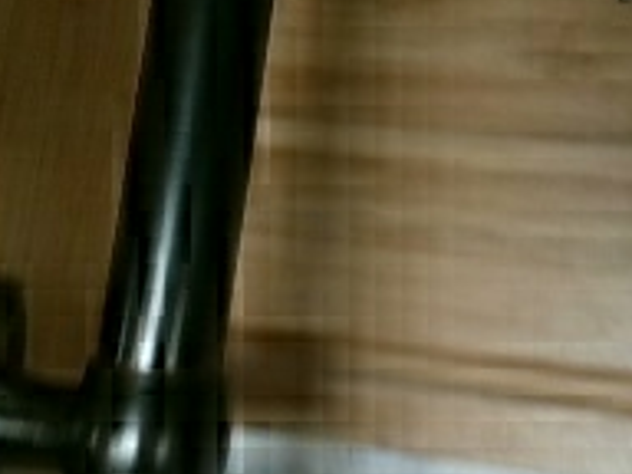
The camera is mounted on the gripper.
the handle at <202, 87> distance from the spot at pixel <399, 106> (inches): 2.9
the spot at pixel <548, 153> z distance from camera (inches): 9.5
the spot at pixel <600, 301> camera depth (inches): 9.2
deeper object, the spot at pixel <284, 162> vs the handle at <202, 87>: spot at pixel <284, 162>
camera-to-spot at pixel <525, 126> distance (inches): 9.6
